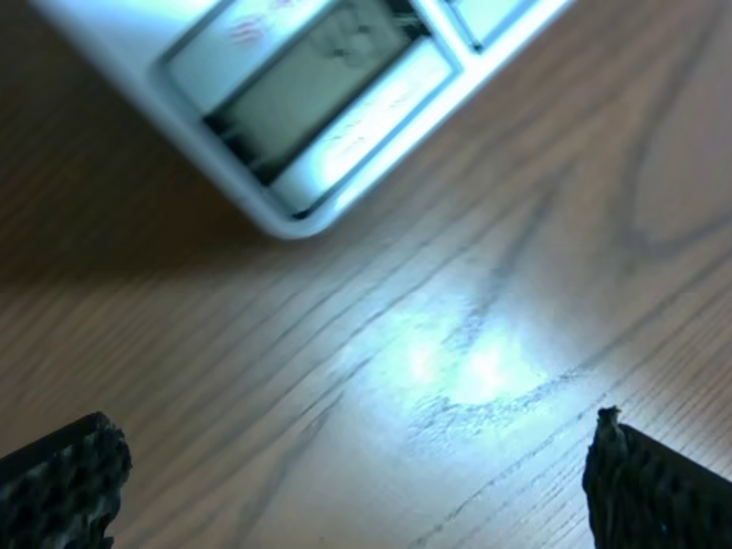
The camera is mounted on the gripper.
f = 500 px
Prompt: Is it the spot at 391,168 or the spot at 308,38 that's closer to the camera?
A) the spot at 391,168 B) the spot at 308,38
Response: B

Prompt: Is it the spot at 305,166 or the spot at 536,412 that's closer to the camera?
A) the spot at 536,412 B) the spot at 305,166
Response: B

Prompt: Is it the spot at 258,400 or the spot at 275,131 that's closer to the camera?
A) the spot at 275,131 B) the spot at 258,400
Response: A

